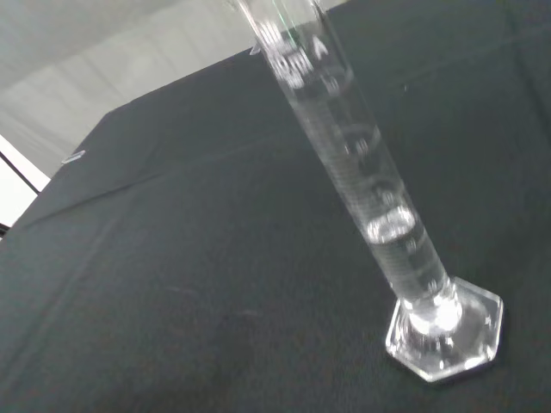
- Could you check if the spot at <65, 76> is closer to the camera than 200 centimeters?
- Yep.
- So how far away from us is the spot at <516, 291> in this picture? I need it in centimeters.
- Roughly 27.4 centimeters.
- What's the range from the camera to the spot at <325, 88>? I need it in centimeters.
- Roughly 18.7 centimeters.
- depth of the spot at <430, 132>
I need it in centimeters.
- Roughly 42.2 centimeters.
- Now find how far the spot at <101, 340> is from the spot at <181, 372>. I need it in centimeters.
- Roughly 10.9 centimeters.
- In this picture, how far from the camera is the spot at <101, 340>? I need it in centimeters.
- Roughly 42.8 centimeters.
